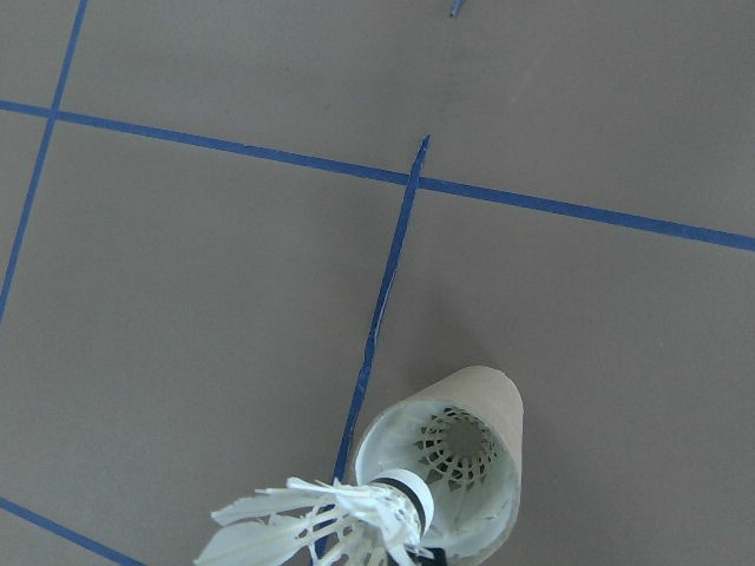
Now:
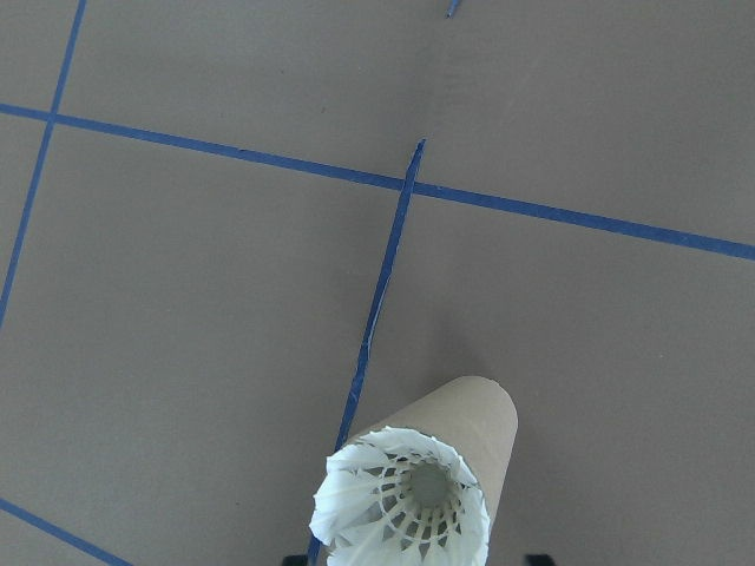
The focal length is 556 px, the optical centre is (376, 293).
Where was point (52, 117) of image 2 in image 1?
[53, 114]
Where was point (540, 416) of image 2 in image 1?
[546, 404]
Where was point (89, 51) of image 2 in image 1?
[90, 48]
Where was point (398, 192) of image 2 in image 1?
[403, 187]
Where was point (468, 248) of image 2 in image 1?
[473, 241]
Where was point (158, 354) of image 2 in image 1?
[163, 349]
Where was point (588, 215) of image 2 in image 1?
[589, 208]
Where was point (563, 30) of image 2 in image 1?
[563, 29]
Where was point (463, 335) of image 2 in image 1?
[468, 326]
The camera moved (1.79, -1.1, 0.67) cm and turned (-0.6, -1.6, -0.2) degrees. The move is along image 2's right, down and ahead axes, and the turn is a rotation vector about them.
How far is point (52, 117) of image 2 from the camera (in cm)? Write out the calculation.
Match in image 1: (53, 114)
Lens distortion: small
With the camera's turn undone = (53, 114) rotated by (0.6, 1.6, 0.2) degrees = (73, 109)
Parallax in x = 73 - 52 = 21 px
Pixels from centre = 73 - 376 = -303 px
Depth = (focal length * move right - pixels from centre * move ahead) / parallax = (556 * 1.79 - (-303) * 0.67) / 21 = (995.24 - (-203.01)) / 21 = 1198.25 / 21 = 57.1 cm
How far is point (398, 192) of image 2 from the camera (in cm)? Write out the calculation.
Match in image 1: (403, 187)
Lens distortion: small
With the camera's turn undone = (403, 187) rotated by (0.6, 1.6, 0.2) degrees = (419, 181)
Parallax in x = 419 - 398 = 21 px
Pixels from centre = 419 - 376 = 43 px
Depth = (focal length * move right - pixels from centre * move ahead) / parallax = (556 * 1.79 - 43 * 0.67) / 21 = (995.24 - 28.81) / 21 = 966.43 / 21 = 46.0 cm
